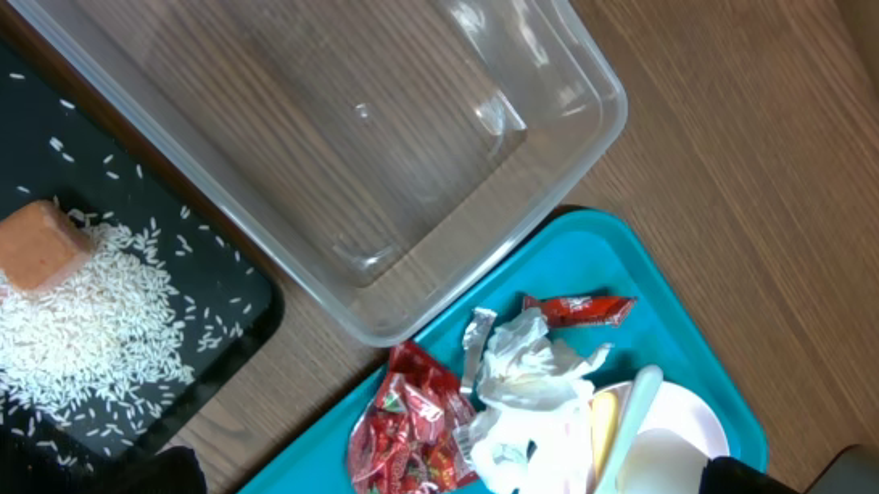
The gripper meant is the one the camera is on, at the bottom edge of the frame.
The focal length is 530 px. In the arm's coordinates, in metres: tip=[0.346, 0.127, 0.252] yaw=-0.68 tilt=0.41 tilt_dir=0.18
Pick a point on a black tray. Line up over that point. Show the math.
Black tray: at (2, 113)
Where the gripper would land: (356, 309)
Error right in the picture ≈ -0.177 m
Error up in the picture ≈ 0.097 m
Picture right, in the arm's axes = (cos(yaw), sin(yaw)) = (cos(-0.68), sin(-0.68)) = (0.778, -0.629)
Picture up, in the arm's axes = (-sin(yaw), cos(yaw)) = (0.629, 0.778)
Move = error right · picture right + error up · picture up = -0.177 · (0.778, -0.629) + 0.097 · (0.629, 0.778) = (-0.077, 0.187) m
New position = tip + move = (0.346, 0.127) + (-0.077, 0.187) = (0.269, 0.314) m
Distance to move = √((-0.077)² + 0.187²) = 0.202 m
Lined up before moving (within 0.02 m)? 0.202 ≥ 0.02, so no
